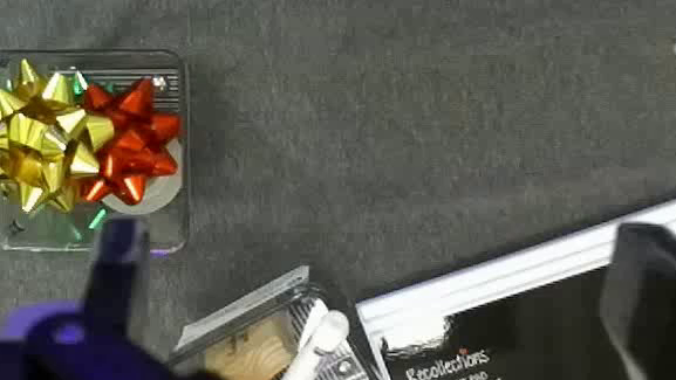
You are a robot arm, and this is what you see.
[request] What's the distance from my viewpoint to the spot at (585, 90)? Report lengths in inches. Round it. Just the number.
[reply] 19
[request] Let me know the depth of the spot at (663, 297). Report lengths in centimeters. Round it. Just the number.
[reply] 15
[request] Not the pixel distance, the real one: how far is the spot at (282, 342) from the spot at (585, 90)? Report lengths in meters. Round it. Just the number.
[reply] 0.21
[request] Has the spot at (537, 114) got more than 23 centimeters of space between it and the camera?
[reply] yes
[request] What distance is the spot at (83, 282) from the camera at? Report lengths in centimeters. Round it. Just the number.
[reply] 51
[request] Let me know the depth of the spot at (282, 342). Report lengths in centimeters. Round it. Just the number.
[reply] 46
